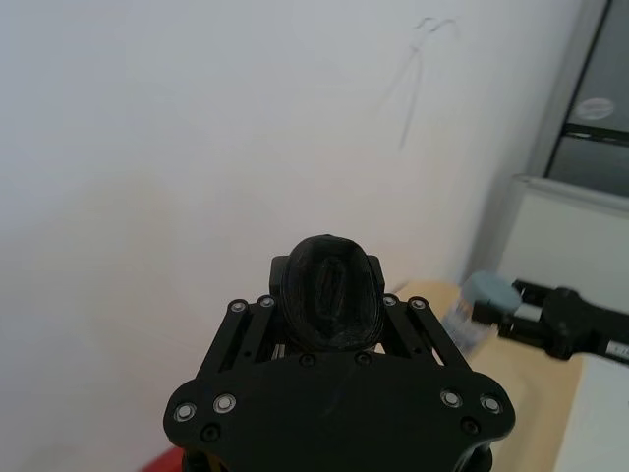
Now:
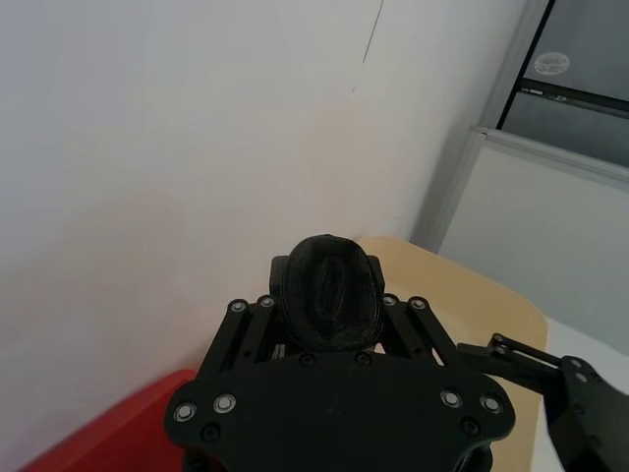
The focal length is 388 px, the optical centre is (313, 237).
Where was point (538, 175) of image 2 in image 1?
[581, 219]
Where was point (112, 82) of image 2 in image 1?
[228, 207]
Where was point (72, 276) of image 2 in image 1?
[199, 326]
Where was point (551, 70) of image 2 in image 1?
[596, 114]
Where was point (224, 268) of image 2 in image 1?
hidden
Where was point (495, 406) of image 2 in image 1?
on the gripper
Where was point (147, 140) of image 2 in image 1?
[246, 236]
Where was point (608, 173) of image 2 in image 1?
out of view
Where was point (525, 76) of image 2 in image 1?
[570, 121]
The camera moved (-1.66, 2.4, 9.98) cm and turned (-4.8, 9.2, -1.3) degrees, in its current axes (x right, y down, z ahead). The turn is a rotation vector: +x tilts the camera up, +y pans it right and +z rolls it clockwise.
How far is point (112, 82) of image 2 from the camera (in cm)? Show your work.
Match in image 1: (228, 207)
Lens distortion: small
With the camera's turn undone = (228, 207) rotated by (4.8, -9.2, 1.3) degrees = (160, 169)
Parallax in y = 169 − 82 = 87 px
Pixels from centre = 169 − 237 = -68 px
Depth = (focal length × move down − pixels from centre × move ahead) ÷ parallax = (388 × 2.4 − (-68) × 9.98) ÷ 87 = (931.2 − (-678.64)) ÷ 87 = 1609.84 ÷ 87 = 18.5 cm
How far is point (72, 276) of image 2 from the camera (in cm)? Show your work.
Match in image 1: (199, 326)
Lens distortion: small
With the camera's turn undone = (199, 326) rotated by (4.8, -9.2, 1.3) degrees = (128, 293)
Parallax in x = 128 − 72 = 56 px
Pixels from centre = 128 − 313 = -185 px
Depth = (focal length × move right − pixels from centre × move ahead) ÷ parallax = (388 × (-1.66) − (-185) × 9.98) ÷ 56 = (-644.08 − (-1846.3)) ÷ 56 = 1202.22 ÷ 56 = 21.5 cm
